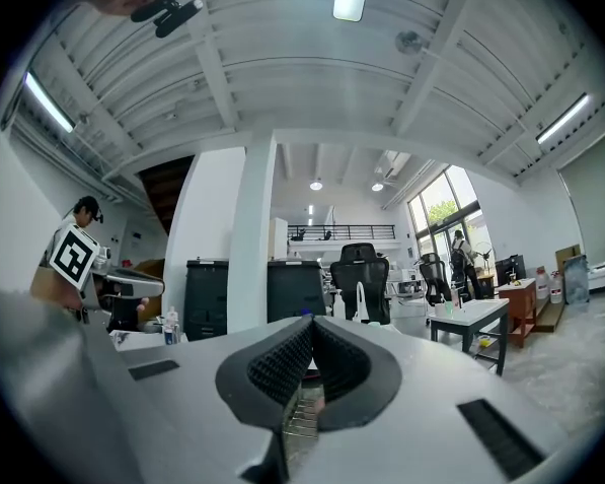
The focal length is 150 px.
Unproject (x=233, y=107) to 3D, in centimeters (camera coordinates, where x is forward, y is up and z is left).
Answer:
(128.0, 146.0, 77.3)

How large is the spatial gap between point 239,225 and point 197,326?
100.7 cm

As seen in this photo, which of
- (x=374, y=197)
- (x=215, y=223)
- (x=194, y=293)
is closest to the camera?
(x=194, y=293)

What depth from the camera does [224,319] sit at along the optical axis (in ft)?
3.863

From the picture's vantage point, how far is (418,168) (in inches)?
184.30

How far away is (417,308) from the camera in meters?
3.268

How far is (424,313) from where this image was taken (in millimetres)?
2745

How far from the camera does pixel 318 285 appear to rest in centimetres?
130.6

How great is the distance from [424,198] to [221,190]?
290.01 inches

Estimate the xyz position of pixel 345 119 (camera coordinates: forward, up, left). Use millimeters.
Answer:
(1466, 1439, -480)

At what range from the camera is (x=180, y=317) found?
1.289 meters

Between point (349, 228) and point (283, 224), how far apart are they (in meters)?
4.947

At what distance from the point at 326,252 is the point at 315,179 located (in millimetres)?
3462

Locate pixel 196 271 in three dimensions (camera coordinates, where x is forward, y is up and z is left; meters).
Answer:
(1.266, -0.272, 0.987)

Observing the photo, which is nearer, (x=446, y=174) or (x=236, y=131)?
(x=236, y=131)

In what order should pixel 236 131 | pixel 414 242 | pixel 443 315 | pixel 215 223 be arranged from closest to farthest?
pixel 443 315 → pixel 236 131 → pixel 215 223 → pixel 414 242

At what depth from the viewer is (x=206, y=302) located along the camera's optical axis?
1.203 m

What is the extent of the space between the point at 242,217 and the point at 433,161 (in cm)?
654.5

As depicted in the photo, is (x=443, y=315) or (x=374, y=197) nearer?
(x=443, y=315)

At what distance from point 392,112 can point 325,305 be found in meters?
2.262

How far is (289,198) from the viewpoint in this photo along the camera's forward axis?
7168 millimetres

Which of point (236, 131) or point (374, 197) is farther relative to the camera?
point (374, 197)

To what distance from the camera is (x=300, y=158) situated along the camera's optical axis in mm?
6105
